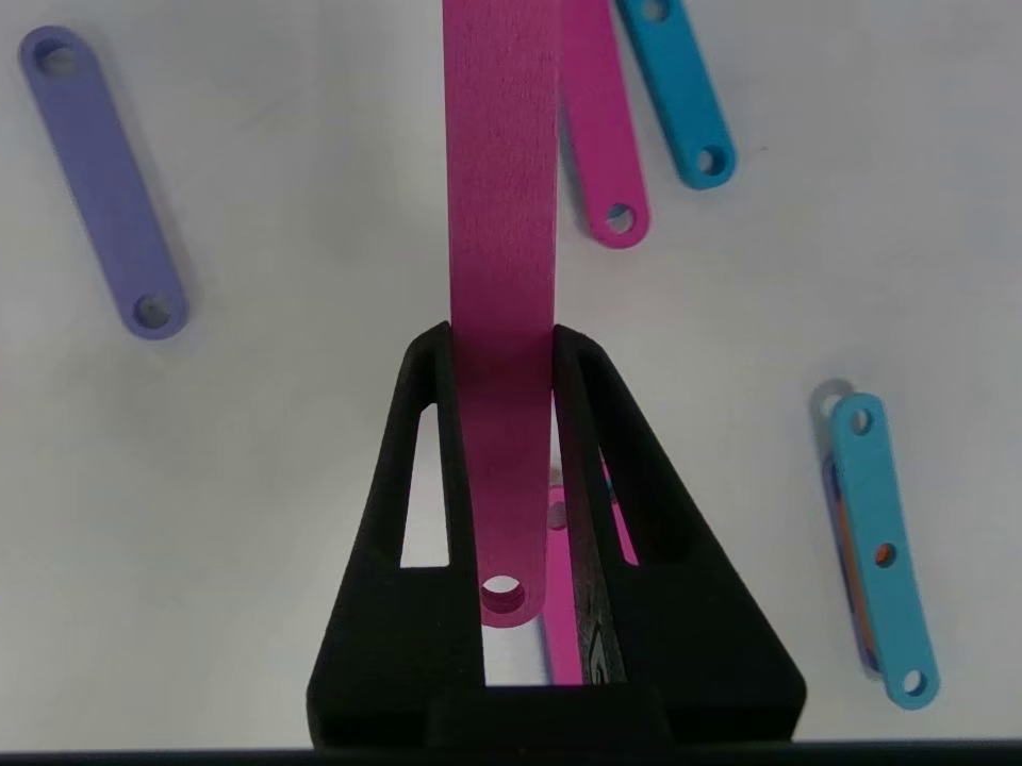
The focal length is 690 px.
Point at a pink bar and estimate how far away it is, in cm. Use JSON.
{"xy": [498, 214], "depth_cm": 11.4}
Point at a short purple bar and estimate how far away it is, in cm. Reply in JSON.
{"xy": [100, 180], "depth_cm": 18.8}
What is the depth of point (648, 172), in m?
0.225
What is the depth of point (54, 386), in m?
0.199
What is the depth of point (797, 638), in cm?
25.1
